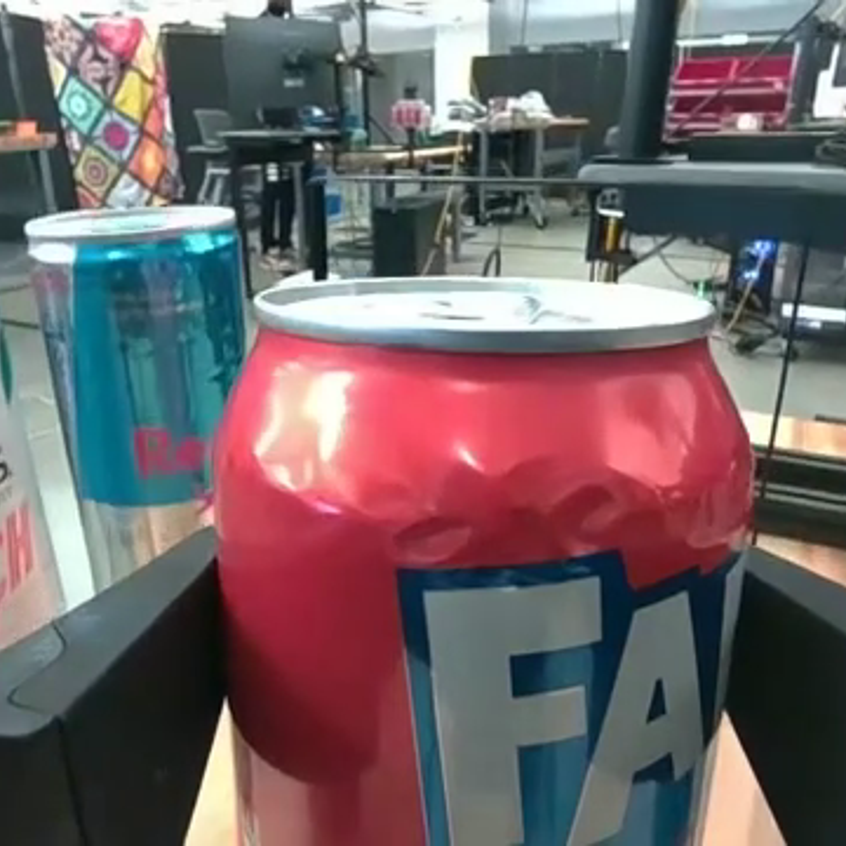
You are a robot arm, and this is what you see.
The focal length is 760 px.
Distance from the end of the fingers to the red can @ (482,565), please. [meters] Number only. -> 0.044
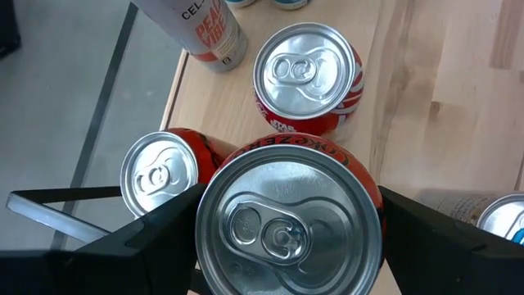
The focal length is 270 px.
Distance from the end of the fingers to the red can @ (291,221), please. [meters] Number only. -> 0.034
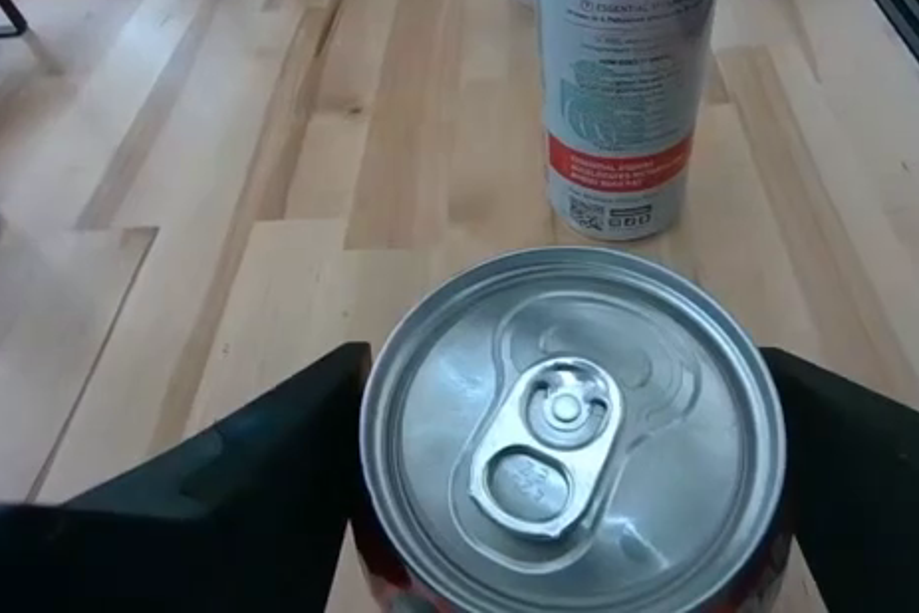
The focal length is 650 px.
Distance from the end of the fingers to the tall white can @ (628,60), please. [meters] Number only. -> 0.118
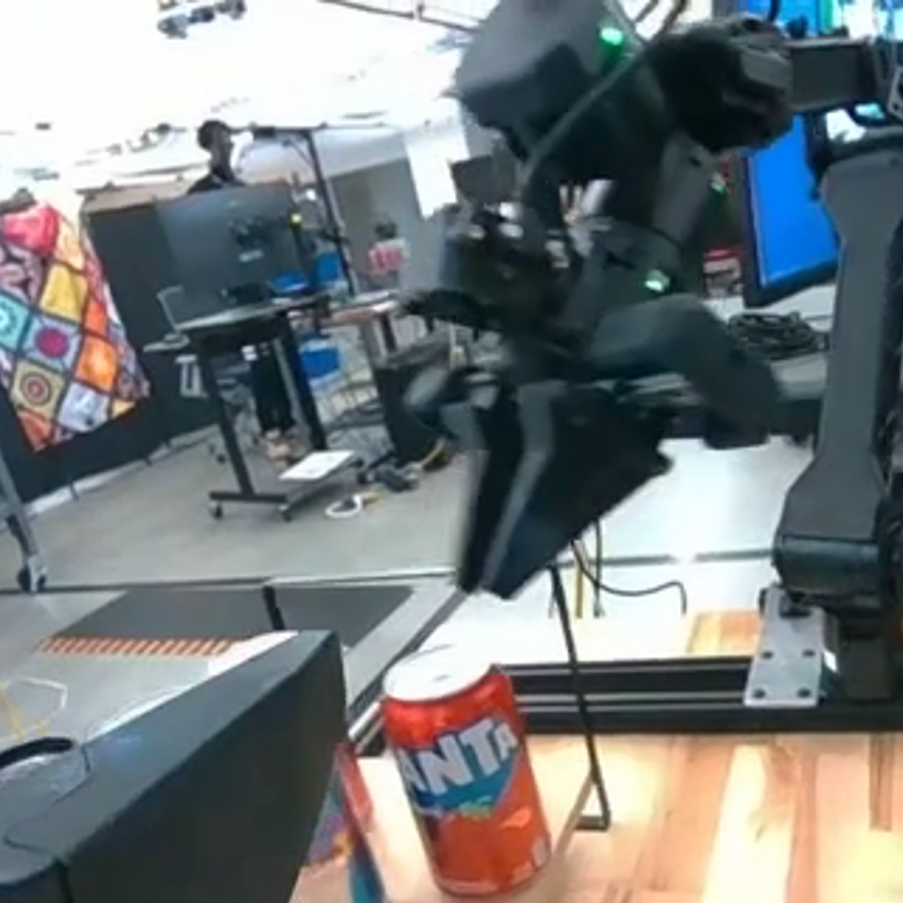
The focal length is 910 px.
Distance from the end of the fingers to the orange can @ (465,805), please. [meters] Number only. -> 0.363
